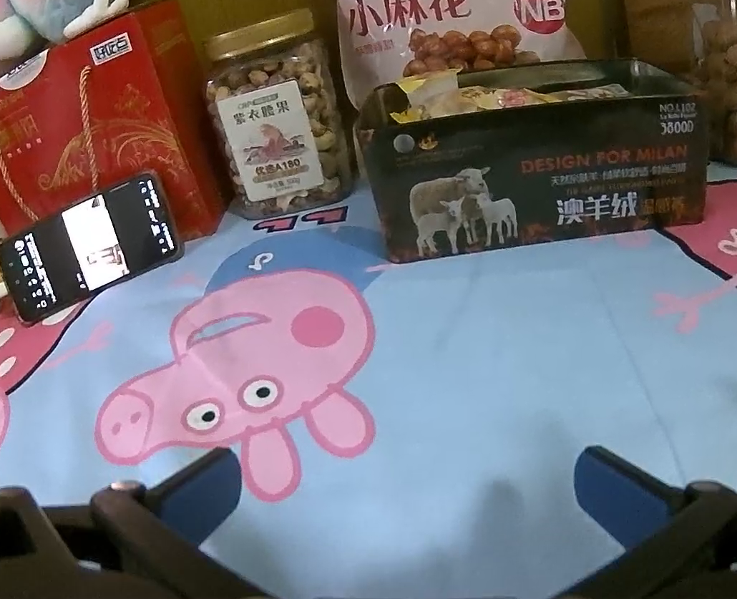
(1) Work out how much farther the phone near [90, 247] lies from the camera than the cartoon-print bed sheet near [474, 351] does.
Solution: 5.6 in
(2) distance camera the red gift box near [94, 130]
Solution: 14.4 in
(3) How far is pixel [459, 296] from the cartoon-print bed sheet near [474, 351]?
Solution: 1.7 in
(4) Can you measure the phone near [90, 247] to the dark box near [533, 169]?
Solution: 13.1 in
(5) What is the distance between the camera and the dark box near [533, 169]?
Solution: 10.8 in
